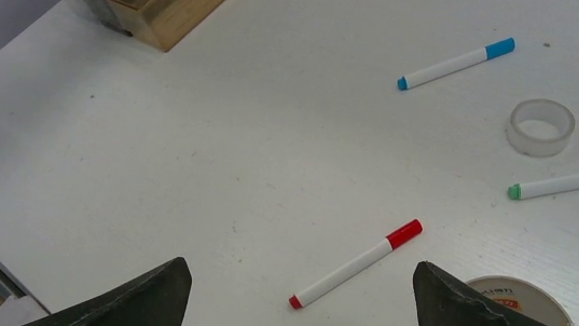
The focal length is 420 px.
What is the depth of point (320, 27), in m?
0.506
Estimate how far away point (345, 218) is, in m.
0.371
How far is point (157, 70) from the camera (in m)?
0.534
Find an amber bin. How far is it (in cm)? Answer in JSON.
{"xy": [161, 8], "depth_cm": 51.6}
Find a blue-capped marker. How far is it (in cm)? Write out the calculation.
Location: (492, 51)
Edges: (397, 85), (514, 43)
Size in pixels = √((514 - 397)² + (85 - 43)²) = 124 px
Physical size ≈ 12.4 cm
Distance = focal length × physical size / size in pixels = 420 × 12.4 / 124 = 42.0 cm
